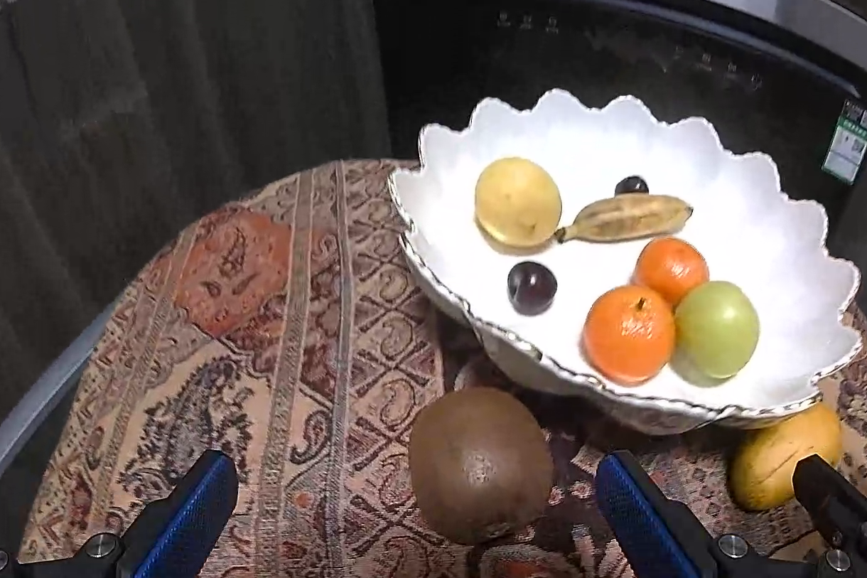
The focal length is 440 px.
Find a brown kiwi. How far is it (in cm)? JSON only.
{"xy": [482, 473], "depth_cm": 14.4}
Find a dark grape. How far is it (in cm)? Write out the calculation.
Location: (529, 281)
Endpoints: (532, 261), (532, 314)
Size in pixels = 314 - 261 = 53 px
Real size ≈ 2.9 cm
Depth = focal length · real size / size in pixels = 440 · 2.9 / 53 = 24.1 cm
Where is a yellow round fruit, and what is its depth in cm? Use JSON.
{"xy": [518, 200], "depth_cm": 23.8}
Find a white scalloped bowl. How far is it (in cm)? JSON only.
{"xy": [759, 239], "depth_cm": 23.6}
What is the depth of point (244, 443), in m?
0.20
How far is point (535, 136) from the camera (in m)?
0.30
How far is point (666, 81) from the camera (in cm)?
33.4
